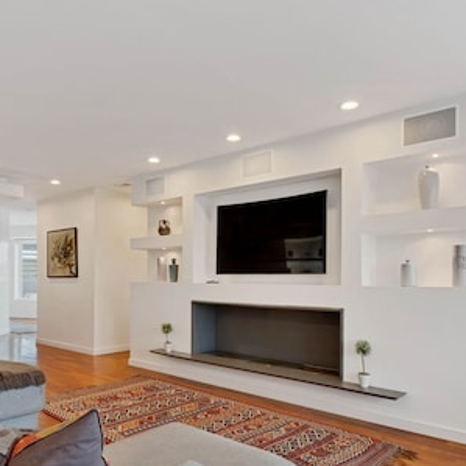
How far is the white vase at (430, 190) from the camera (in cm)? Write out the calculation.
Endpoints: (428, 165), (428, 209)
True size ≈ 34.5 cm
Size in pixels = 209 − 165 = 44 px
Focal length ≈ 460 px
Distance from the camera = focal length × true size / size in pixels = 460 × 34.5 / 44 = 360.7 cm
